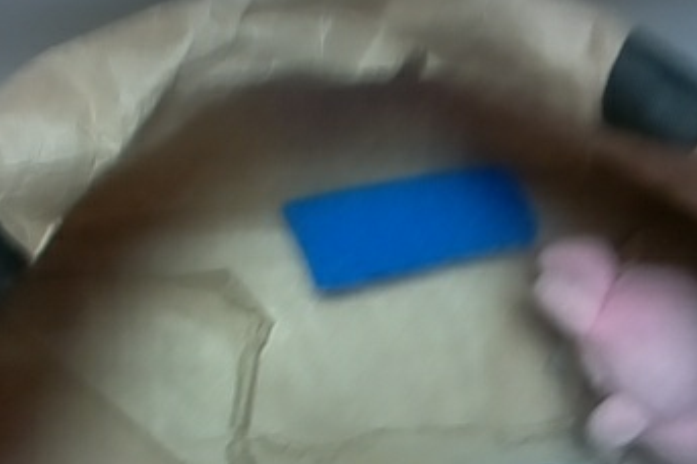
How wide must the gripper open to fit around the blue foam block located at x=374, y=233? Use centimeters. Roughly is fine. 3 cm
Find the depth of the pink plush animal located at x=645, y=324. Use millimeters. 173 mm
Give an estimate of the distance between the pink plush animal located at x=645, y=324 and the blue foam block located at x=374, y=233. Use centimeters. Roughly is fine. 8 cm
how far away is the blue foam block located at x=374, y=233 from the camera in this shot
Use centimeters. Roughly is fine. 20 cm
